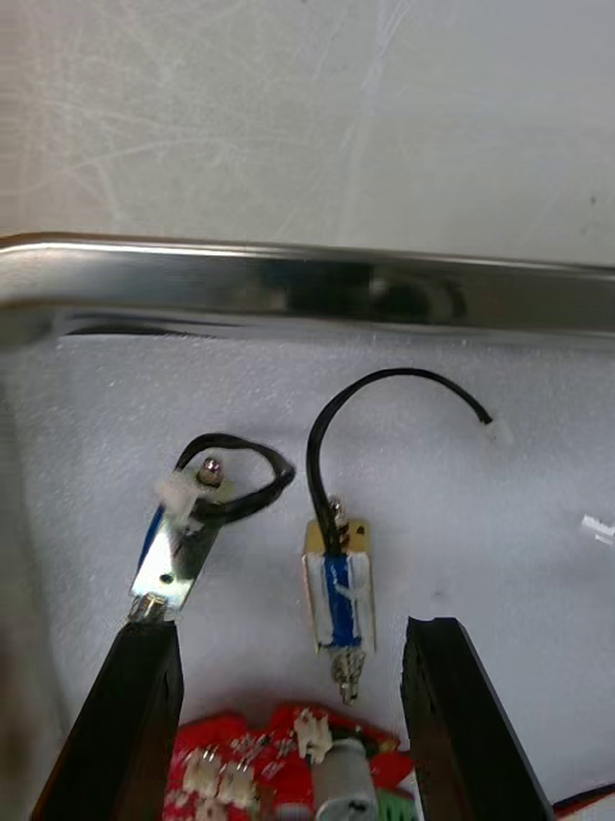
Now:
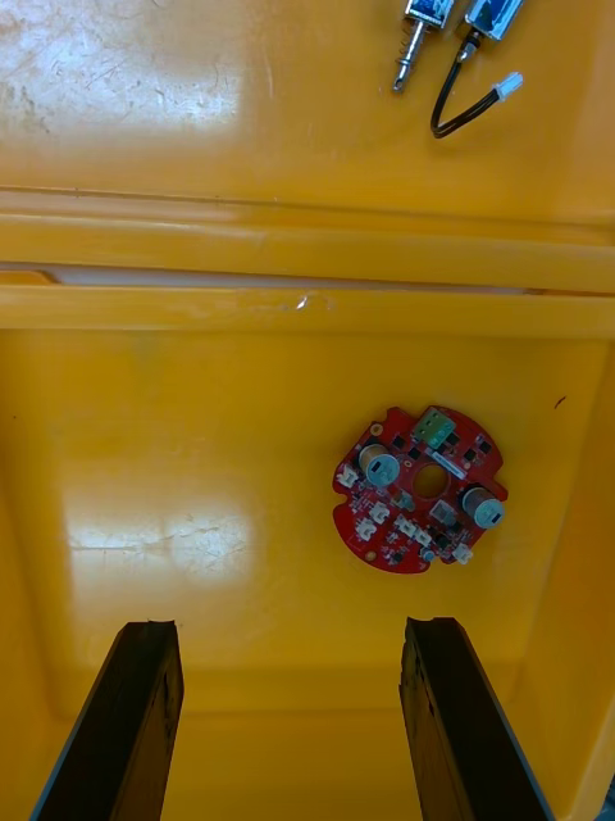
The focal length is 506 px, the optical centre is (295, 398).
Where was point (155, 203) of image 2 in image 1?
out of view
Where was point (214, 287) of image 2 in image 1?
out of view
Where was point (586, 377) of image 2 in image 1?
out of view
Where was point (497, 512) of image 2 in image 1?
out of view
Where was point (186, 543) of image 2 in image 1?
out of view
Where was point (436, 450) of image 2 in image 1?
out of view
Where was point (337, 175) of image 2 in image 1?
out of view
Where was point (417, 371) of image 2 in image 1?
out of view
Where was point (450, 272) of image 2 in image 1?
out of view
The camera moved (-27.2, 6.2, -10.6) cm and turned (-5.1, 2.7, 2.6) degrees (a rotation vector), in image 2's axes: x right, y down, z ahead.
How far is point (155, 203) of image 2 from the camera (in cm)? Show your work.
Match in image 1: out of view, so can't triangulate
Depth by eye ≈ 20.9 cm
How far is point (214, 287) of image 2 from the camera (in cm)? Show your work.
Match in image 1: out of view, so can't triangulate
Depth by eye ≈ 16.3 cm
